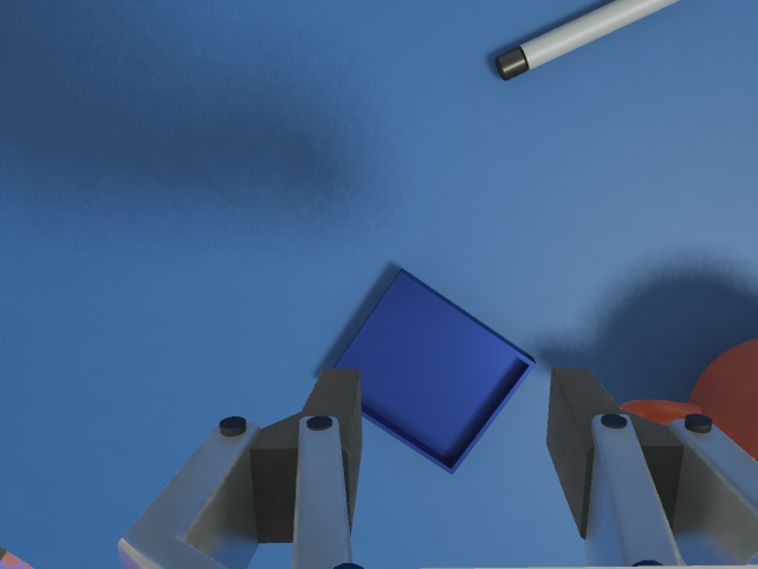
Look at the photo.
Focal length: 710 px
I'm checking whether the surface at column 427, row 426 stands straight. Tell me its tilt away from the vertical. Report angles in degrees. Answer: 90°
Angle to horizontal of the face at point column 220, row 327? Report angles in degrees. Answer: 0°
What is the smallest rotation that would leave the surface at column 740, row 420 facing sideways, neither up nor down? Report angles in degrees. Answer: 3°
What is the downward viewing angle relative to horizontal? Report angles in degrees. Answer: 79°
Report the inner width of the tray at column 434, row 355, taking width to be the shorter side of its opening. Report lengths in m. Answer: 0.06 m
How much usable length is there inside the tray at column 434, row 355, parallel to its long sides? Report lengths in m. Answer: 0.06 m
